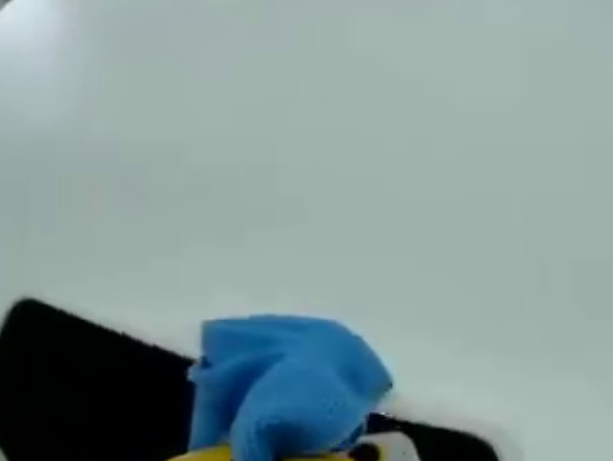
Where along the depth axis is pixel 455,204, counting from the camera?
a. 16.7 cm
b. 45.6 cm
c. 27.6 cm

a

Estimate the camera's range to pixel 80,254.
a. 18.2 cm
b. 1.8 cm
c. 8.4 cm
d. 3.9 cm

a

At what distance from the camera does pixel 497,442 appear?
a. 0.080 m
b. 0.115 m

b

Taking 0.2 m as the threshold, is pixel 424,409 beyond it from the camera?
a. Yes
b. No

b

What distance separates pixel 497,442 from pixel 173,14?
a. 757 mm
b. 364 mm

b

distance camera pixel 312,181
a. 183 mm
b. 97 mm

a

